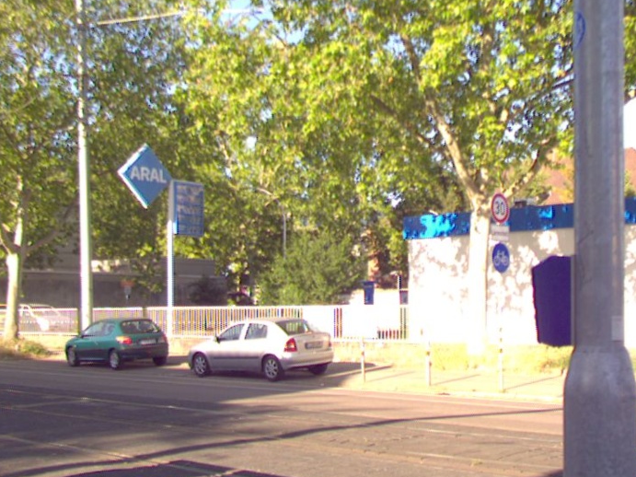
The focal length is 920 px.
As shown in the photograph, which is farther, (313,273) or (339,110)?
(313,273)

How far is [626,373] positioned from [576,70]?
17.7 meters

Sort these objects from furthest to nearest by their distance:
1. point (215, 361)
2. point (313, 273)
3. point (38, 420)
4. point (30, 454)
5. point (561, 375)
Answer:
point (313, 273) > point (215, 361) > point (561, 375) > point (38, 420) > point (30, 454)

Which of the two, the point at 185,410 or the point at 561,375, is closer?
the point at 185,410

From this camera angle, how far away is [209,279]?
5927cm

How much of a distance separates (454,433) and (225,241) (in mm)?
51962

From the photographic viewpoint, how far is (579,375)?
18878 millimetres

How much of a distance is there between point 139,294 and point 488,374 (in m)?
37.2

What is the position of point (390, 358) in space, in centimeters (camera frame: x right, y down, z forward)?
(195, 310, 2414)

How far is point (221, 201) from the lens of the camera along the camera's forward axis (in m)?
61.7

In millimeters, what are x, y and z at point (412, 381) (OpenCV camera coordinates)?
(2088, 3033, 19781)

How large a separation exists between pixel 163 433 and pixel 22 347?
22.5m

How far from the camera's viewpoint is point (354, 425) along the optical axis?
36.1ft

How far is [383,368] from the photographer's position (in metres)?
22.8

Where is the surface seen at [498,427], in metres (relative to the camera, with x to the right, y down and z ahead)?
(2.14, 2.18, 10.67)

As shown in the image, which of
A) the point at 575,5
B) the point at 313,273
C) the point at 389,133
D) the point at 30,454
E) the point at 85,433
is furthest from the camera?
the point at 313,273

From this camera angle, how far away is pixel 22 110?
32.7 meters

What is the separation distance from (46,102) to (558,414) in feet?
80.6

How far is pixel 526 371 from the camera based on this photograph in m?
19.7

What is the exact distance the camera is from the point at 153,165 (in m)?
31.4

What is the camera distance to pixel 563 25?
1.88 metres

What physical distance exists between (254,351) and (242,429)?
11.1 meters

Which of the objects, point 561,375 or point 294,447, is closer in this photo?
point 294,447
